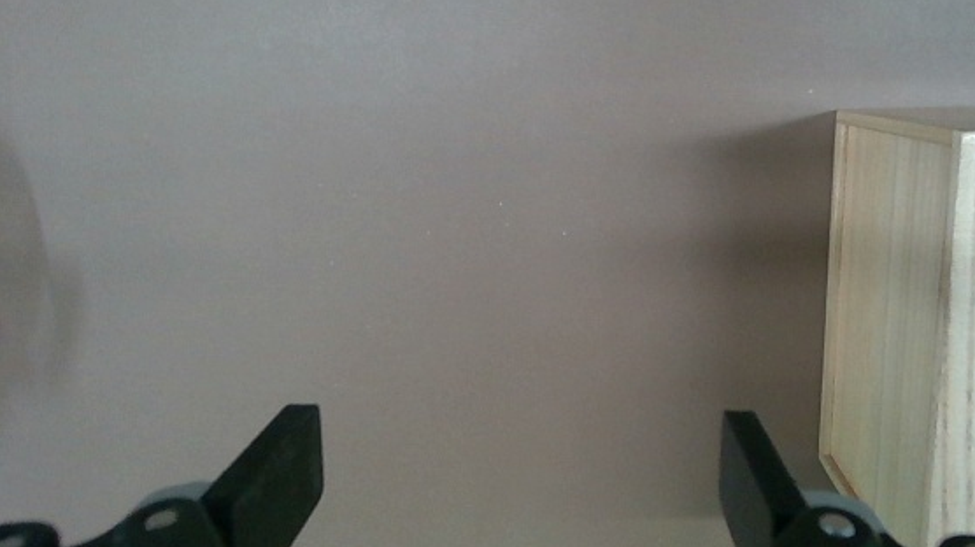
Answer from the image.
<question>To grab the block, do I steer left or right? Answer in JSON.</question>
<answer>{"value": "right"}</answer>
<question>Is the block beyond where the jaws end up after a 10cm advance along their pointing direction? Answer in JSON.</question>
<answer>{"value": true}</answer>
